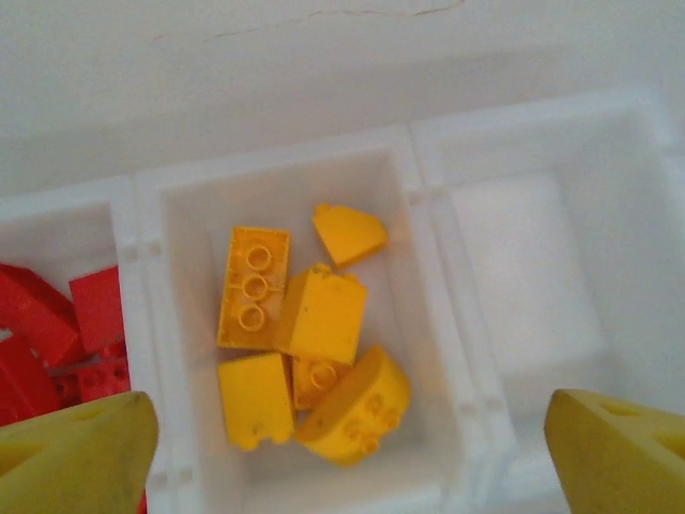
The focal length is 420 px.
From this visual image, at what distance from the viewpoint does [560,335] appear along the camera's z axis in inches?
9.75

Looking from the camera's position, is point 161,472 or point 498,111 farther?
point 498,111

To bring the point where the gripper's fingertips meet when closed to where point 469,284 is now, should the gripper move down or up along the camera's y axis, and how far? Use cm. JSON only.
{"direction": "up", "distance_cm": 2.3}

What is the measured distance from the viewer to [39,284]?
0.737ft

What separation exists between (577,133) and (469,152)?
5.8 cm

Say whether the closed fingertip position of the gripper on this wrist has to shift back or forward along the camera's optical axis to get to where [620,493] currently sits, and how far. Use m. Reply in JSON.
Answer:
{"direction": "back", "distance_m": 0.023}

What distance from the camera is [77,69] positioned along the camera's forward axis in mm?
268

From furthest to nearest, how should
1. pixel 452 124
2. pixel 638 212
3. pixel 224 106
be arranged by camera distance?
pixel 224 106 > pixel 638 212 > pixel 452 124

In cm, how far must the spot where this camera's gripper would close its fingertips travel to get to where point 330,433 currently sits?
12.0

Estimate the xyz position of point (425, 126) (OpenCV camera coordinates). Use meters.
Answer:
(0.036, -0.057, 0.186)

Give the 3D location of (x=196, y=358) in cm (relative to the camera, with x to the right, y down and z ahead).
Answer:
(-6.3, 4.4, 17.9)

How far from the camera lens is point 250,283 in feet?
0.74

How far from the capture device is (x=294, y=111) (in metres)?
0.27

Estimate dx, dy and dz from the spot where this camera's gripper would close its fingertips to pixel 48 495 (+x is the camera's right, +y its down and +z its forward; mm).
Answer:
(-46, 1, -31)

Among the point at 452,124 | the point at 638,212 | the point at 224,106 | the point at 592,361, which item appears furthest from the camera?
the point at 224,106

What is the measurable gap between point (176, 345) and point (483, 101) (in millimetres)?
237

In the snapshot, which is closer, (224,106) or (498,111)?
(498,111)

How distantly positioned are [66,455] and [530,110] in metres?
0.20

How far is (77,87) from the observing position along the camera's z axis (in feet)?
0.87

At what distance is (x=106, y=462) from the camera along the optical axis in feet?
0.25

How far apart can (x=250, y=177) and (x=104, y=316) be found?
0.10m

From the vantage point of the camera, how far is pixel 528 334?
247 mm

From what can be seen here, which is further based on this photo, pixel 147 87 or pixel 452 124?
pixel 147 87

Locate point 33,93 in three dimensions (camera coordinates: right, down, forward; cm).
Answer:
(-19.6, -10.3, 26.4)

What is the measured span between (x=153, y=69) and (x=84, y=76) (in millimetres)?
44

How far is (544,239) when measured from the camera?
257mm

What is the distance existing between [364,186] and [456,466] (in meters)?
0.14
